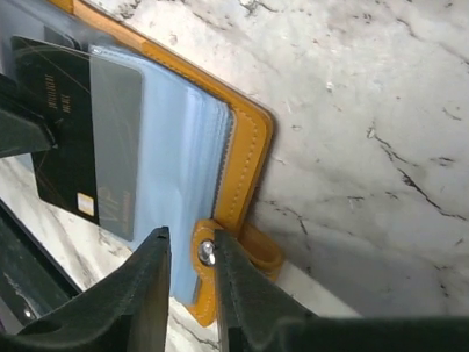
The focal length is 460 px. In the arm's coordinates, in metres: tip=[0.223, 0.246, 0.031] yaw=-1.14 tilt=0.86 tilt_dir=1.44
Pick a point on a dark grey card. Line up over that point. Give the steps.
Dark grey card: pixel (57, 120)
Where the gripper would land: (221, 223)
Offset right in the picture ~ -0.077 m
Offset up in the picture ~ 0.024 m
Picture right, in the arm's axes = (cos(yaw), sin(yaw)) = (cos(-1.14), sin(-1.14)) = (0.418, -0.909)
Picture up, in the arm's axes = (-sin(yaw), cos(yaw)) = (0.909, 0.418)
Move = offset right * picture right + offset up * picture up = -0.077 * (0.418, -0.909) + 0.024 * (0.909, 0.418) = (-0.010, 0.080) m
Target = tip + move = (0.223, 0.246) + (-0.010, 0.080) = (0.213, 0.326) m
Distance to move = sqrt((-0.010)**2 + 0.080**2) = 0.081 m
Lined up to begin with (within 0.02 m)? 0.081 >= 0.02, so no
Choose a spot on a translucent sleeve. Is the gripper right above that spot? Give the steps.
Translucent sleeve: pixel (116, 142)
Where the gripper would land: (221, 223)
Offset right in the picture ~ -0.051 m
Offset up in the picture ~ 0.019 m
Picture right, in the arm's axes = (cos(yaw), sin(yaw)) = (cos(-1.14), sin(-1.14)) = (0.418, -0.909)
Picture up, in the arm's axes = (-sin(yaw), cos(yaw)) = (0.909, 0.418)
Move = offset right * picture right + offset up * picture up = -0.051 * (0.418, -0.909) + 0.019 * (0.909, 0.418) = (-0.004, 0.054) m
Target = tip + move = (0.223, 0.246) + (-0.004, 0.054) = (0.219, 0.300) m
Distance to move = sqrt((-0.004)**2 + 0.054**2) = 0.054 m
Lined up (within 0.02 m)? 0.054 >= 0.02, so no
